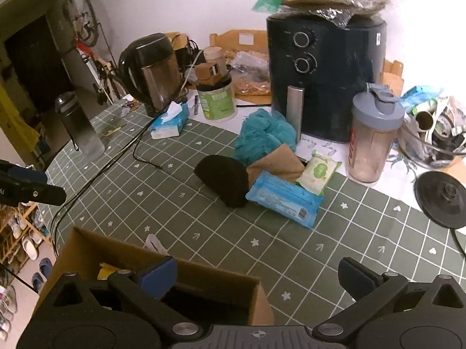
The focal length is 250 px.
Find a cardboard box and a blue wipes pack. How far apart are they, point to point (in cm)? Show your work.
Cardboard box: pixel (86, 249), depth ≈ 26.5 cm
Blue wipes pack: pixel (297, 204), depth ≈ 41.9 cm
Difference across the image ≈ 29.9 cm
Depth difference = 41.9 - 26.5 = 15.4 cm
Straight-line distance = √(difference across the image² + depth difference²) = √(29.9² + 15.4²) = 33.6 cm
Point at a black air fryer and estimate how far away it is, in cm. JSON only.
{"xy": [327, 60], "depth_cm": 38.5}
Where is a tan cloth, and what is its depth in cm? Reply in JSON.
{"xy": [281, 162], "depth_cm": 44.3}
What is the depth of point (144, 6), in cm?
101.3
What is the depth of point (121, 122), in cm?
72.4
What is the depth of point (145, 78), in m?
0.599
